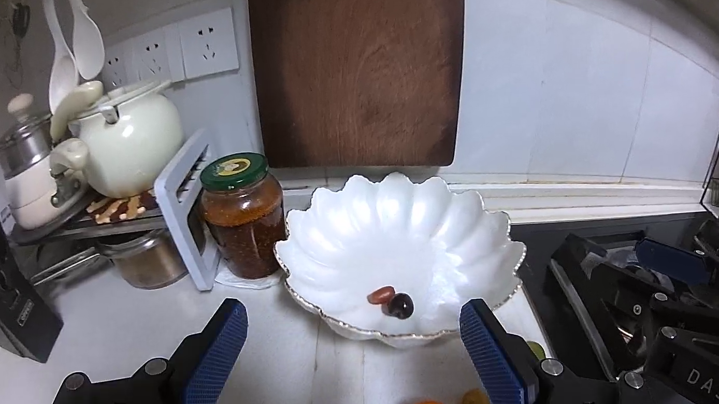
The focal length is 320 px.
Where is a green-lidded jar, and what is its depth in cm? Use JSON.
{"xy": [243, 212], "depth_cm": 34.0}
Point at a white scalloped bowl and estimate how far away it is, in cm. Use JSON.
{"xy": [427, 240], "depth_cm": 44.4}
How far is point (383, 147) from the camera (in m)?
0.428
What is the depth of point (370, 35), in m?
0.344
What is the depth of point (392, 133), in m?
0.416
